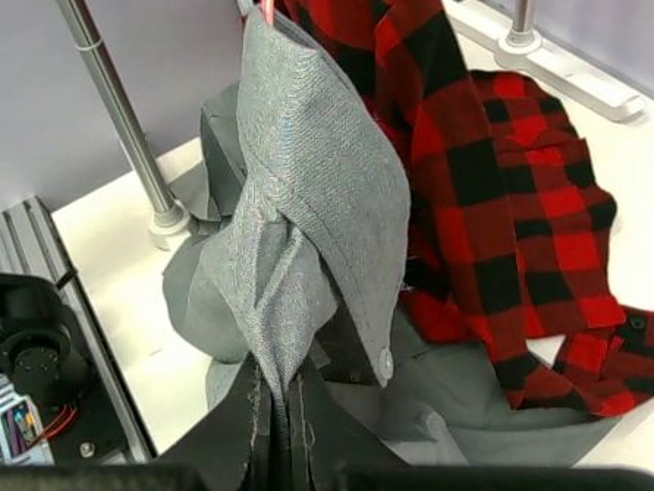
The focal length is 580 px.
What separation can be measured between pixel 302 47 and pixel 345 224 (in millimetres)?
52

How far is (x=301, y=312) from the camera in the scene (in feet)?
0.468

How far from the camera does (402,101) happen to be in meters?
0.394

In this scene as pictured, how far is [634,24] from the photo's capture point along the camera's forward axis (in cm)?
74.9

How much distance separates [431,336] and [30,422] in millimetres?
414

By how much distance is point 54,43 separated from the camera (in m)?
0.661

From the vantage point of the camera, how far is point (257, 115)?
17.4 cm

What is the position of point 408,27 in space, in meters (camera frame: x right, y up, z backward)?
(0.046, 0.124, -0.340)

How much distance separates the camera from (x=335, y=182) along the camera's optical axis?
169 millimetres

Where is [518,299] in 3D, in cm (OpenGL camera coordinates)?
(13.1, -3.8, -40.2)

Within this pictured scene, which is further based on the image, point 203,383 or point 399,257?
point 203,383

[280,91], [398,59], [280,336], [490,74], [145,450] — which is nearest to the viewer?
[280,336]

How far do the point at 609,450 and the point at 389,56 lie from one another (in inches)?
14.60

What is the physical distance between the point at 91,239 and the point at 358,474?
2.421ft

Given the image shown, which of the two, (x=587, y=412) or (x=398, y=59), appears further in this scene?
(x=587, y=412)

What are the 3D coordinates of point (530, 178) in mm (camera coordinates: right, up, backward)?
(230, 75, -676)

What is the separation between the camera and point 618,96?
72.3cm

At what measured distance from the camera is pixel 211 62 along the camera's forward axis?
785mm

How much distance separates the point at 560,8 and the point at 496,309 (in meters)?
0.601

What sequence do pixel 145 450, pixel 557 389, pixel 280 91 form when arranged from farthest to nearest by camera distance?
pixel 145 450 → pixel 557 389 → pixel 280 91

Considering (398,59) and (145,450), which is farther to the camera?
(145,450)

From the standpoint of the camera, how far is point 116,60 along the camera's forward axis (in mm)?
710

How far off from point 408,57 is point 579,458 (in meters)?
0.349
